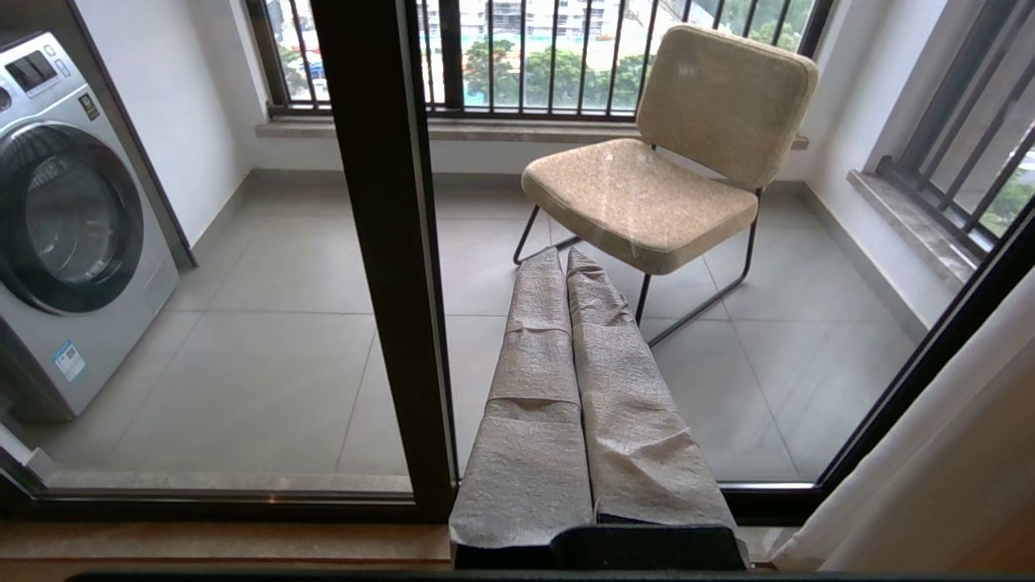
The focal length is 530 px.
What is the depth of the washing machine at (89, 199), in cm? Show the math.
Physical size ≈ 85.1 cm
Edge pixels: (89, 86), (89, 402)
Size in pixels = 402 - 86 = 316 px
Distance from the camera = focal length · physical size / size in pixels = 530 · 85.1 / 316 = 142.7 cm
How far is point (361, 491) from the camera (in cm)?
126.8
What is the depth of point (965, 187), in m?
1.566
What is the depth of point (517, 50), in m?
2.039
